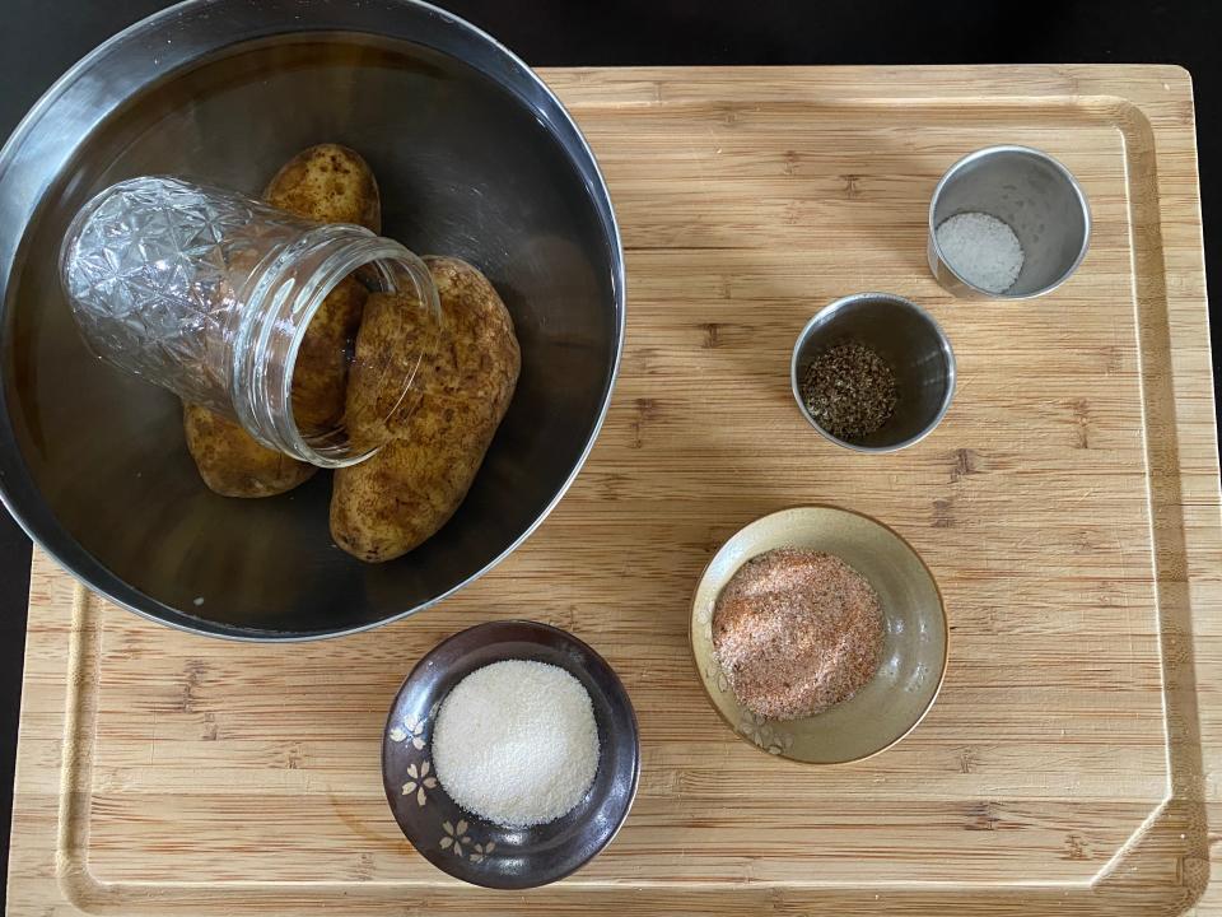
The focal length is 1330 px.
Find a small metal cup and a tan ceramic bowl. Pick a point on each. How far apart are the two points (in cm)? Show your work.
Small metal cup: pixel (1020, 209), depth ≈ 53.5 cm
Tan ceramic bowl: pixel (900, 636), depth ≈ 51.5 cm
Gap in the image plane ≈ 17.7 cm
Depth gap = 53.5 - 51.5 = 2.0 cm
Total distance = √(gap in the image plane² + depth gap²) = √(17.7² + 2.0²) = 17.8 cm
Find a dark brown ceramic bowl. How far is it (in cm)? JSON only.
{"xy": [476, 833], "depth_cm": 50.6}
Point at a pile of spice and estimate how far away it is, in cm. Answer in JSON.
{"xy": [797, 633], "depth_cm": 51.5}
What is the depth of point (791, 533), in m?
0.510
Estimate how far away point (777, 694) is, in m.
0.510
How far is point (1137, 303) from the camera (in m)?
0.539
